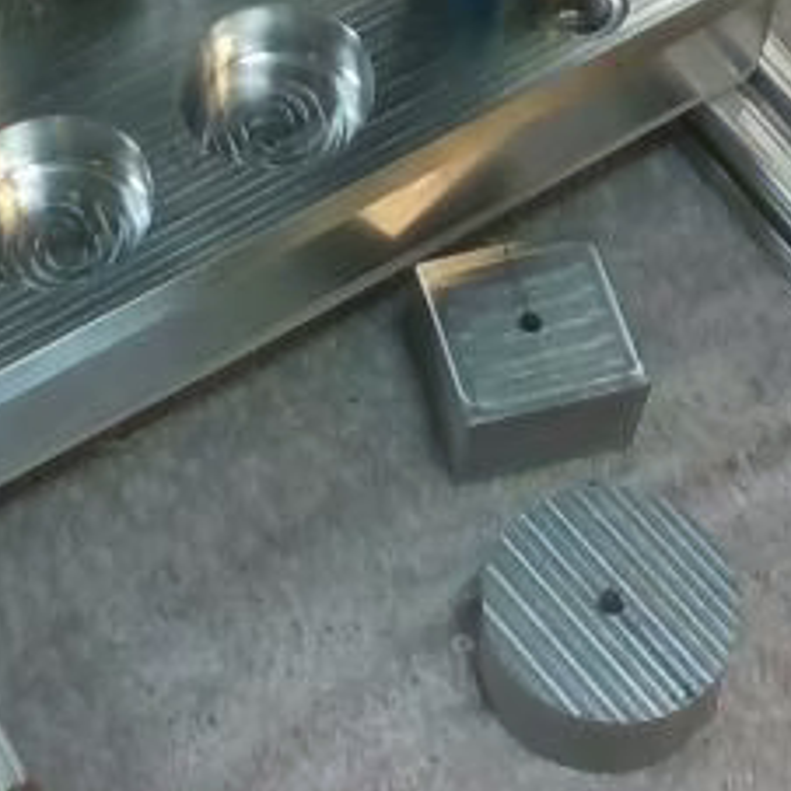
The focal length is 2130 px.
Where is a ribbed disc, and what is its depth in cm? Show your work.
Pixel: (610, 596)
Endpoints: (607, 488), (607, 768)
Apparent span = 768 - 488 = 280 px
Actual span ≈ 5.4 cm
Depth = focal length * actual span / apparent span = 2130 * 5.4 / 280 = 41.1 cm
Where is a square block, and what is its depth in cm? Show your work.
Pixel: (523, 341)
Endpoints: (506, 247), (550, 459)
Apparent span = sqrt((550 - 506)^2 + (459 - 247)^2) = 217 px
Actual span ≈ 4.5 cm
Depth = focal length * actual span / apparent span = 2130 * 4.5 / 217 = 44.2 cm
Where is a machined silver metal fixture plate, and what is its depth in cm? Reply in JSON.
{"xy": [71, 61], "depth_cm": 44.1}
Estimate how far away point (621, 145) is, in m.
0.468
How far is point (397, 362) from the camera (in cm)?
46.7
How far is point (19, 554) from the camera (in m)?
0.449
